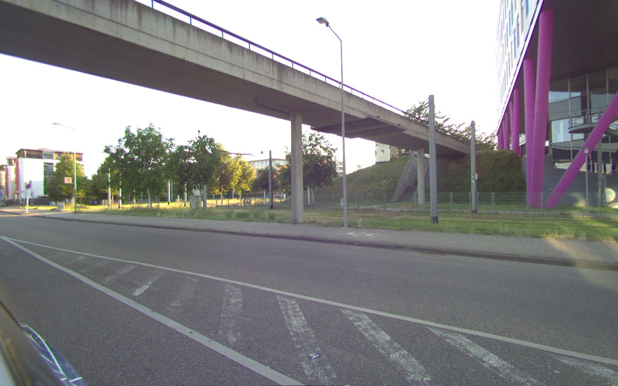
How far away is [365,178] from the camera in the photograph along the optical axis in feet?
145

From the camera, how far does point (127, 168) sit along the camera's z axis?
2766cm

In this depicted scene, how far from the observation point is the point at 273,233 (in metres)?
13.3

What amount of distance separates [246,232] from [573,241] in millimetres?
11124

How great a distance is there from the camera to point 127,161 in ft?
89.0

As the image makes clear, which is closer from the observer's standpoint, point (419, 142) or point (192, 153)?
point (192, 153)

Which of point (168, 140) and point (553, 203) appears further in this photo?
point (168, 140)

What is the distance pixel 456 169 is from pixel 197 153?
2853 cm

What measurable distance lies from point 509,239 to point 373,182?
32.5 m

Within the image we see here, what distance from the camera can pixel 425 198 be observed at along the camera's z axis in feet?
103

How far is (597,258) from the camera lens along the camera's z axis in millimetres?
7202

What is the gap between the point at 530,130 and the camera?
2550 cm

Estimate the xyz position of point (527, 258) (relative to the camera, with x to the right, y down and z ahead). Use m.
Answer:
(5.30, 1.53, 7.64)

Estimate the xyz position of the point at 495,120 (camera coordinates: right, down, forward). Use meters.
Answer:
(35.14, -12.82, 59.11)

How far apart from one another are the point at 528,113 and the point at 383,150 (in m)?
22.0

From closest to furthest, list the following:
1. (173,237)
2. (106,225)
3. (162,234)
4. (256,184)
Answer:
(173,237)
(162,234)
(106,225)
(256,184)

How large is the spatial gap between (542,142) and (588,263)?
1885 centimetres

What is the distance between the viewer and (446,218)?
20.2 metres

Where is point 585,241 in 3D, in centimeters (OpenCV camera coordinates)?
(808, 139, 923)

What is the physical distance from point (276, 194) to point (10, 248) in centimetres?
3122

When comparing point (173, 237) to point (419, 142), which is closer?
point (173, 237)

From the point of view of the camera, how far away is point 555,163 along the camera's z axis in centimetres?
3095

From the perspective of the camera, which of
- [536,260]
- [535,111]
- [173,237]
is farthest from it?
[535,111]
